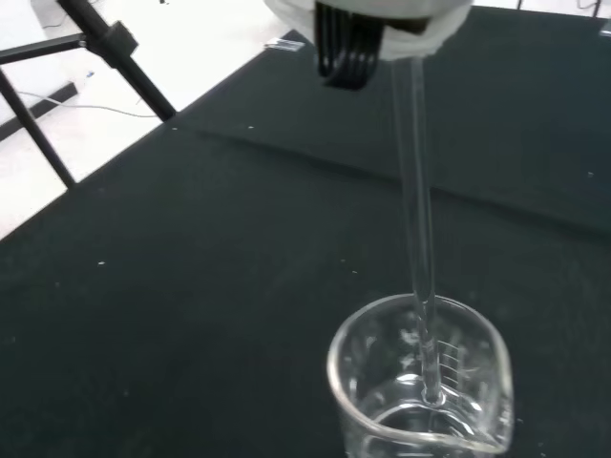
delta depth pixel (172, 63) vs pixel (440, 194)?
[A] 204.1 cm [B] 434.8 cm
A
Find the distance between pixel (250, 431) and the camera.
[A] 52.5 cm [B] 32.1 cm [C] 11.9 cm [D] 19.6 cm
B
Pixel (157, 415) — depth?
[A] 33.7 cm [B] 65.7 cm [C] 17.3 cm [D] 8.9 cm
A
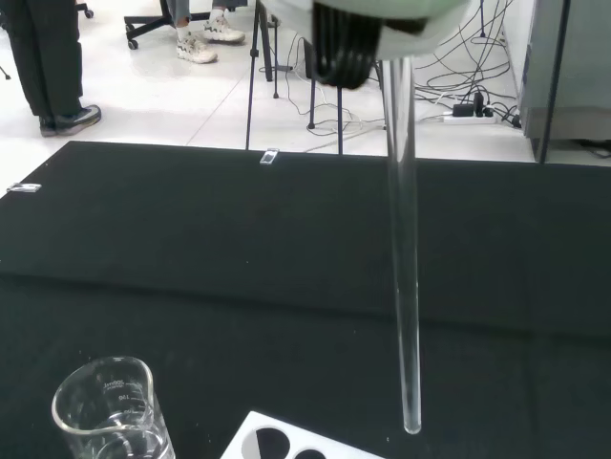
delta depth pixel (118, 17) vs pixel (98, 240)?
[A] 367.6 cm [B] 1099.9 cm [C] 635.9 cm [D] 212.5 cm
A
Find the distance between pixel (364, 262) and the camera.
[A] 33.1 cm [B] 66.4 cm [C] 133.1 cm
B
Pixel (208, 130) — depth?
[A] 136.6 cm [B] 551.3 cm [C] 274.4 cm
C
